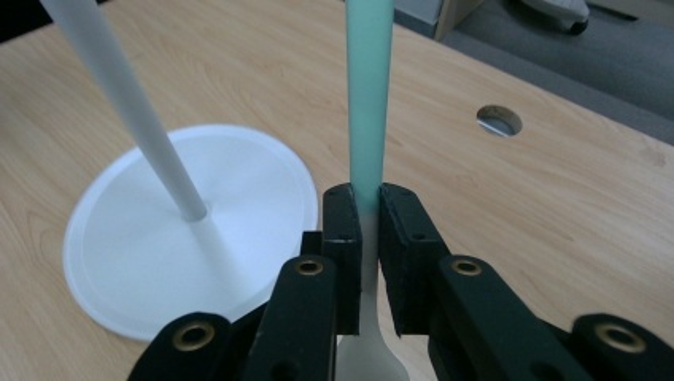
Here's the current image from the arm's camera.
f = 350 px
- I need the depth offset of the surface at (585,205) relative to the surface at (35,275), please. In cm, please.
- 5.0 cm.
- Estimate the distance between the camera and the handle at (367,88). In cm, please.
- 8.3 cm.
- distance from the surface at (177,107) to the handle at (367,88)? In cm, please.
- 36.0 cm.
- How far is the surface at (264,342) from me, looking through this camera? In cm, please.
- 5.2 cm.
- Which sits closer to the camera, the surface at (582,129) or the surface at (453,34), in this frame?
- The surface at (582,129).
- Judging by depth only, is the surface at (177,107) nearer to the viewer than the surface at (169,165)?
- No.
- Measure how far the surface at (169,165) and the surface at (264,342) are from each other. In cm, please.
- 21.1 cm.
